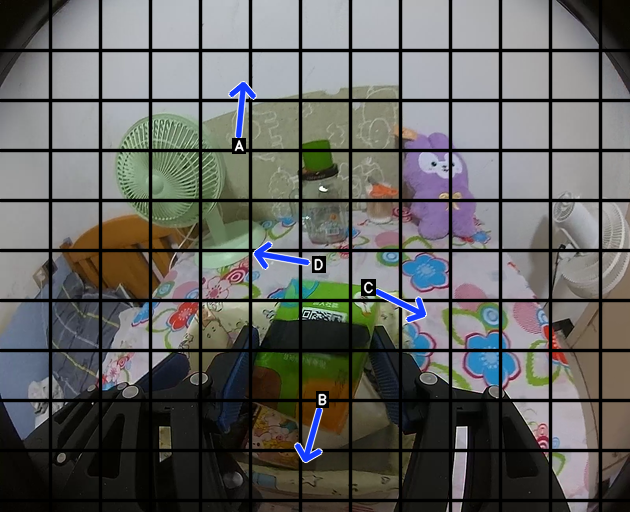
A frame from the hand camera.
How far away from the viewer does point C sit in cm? 29.1
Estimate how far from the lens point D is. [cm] 48.7
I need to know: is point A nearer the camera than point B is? No.
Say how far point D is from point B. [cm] 39.5
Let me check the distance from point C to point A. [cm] 55.7
